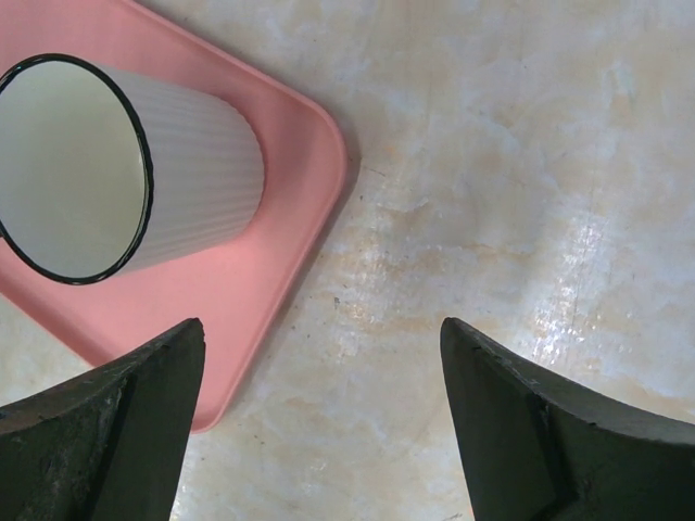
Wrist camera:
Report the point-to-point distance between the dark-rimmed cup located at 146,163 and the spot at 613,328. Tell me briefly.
The 3D distance between the dark-rimmed cup located at 146,163 and the spot at 613,328 comes to 21.3cm.
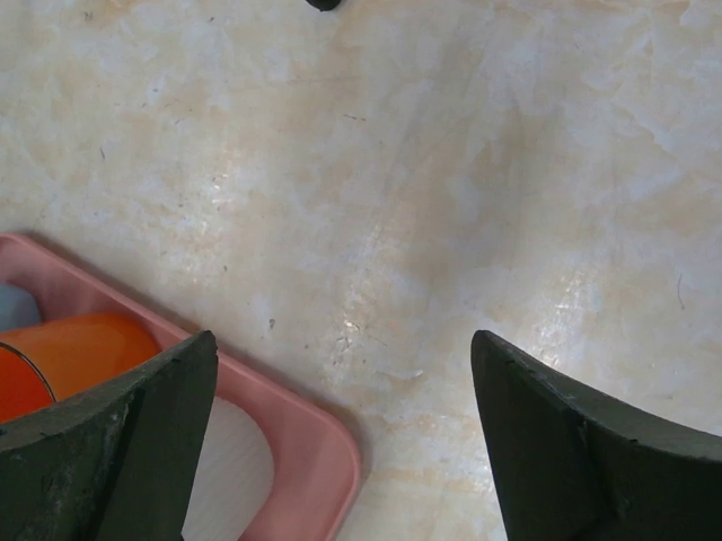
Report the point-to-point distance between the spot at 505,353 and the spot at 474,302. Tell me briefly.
The 3D distance between the spot at 505,353 and the spot at 474,302 comes to 14.4cm.
